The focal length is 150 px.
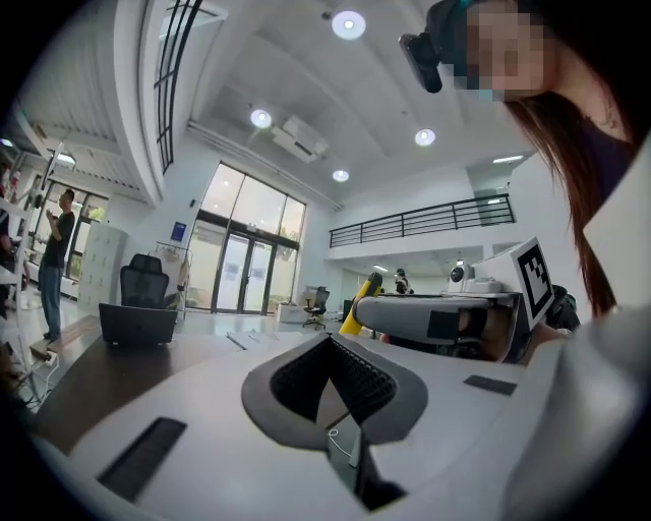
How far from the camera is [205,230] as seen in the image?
334.9 centimetres

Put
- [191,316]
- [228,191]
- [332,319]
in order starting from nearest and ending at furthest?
[191,316] < [228,191] < [332,319]

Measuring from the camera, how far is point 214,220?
3.466 meters

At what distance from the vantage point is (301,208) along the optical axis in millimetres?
5481

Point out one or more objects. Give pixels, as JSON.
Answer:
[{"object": "knife", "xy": [358, 305]}, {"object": "dark box", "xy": [137, 324]}]

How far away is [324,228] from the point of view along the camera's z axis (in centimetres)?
596.6

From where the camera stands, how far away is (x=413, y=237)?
150.11 inches

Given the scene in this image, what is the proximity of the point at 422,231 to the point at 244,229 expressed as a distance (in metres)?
4.959

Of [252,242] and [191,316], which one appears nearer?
[191,316]

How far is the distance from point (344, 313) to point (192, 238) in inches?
228.37

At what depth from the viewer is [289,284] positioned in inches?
197.68

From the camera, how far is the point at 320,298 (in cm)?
413.8

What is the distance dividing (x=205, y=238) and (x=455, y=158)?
742.2cm

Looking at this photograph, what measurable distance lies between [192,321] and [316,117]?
234.98 inches

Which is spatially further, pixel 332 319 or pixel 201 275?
pixel 332 319

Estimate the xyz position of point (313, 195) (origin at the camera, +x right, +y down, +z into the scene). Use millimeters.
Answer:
(-498, -2416, 5590)

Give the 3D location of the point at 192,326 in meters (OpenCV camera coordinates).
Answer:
(-2.561, 1.283, 2.242)

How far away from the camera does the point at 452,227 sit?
10.547 ft
